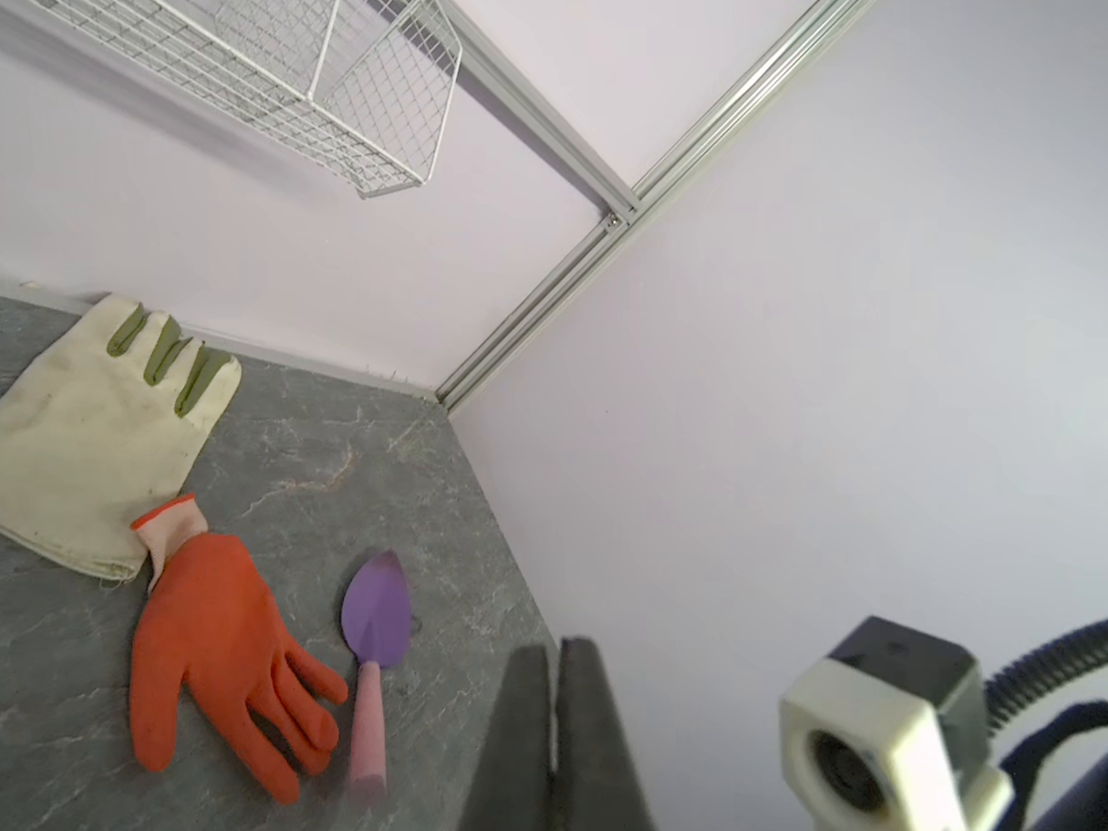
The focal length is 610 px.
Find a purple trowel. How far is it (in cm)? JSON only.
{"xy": [375, 608], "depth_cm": 55.0}
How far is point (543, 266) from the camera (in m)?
0.90
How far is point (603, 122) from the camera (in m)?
0.74
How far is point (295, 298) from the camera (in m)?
0.69
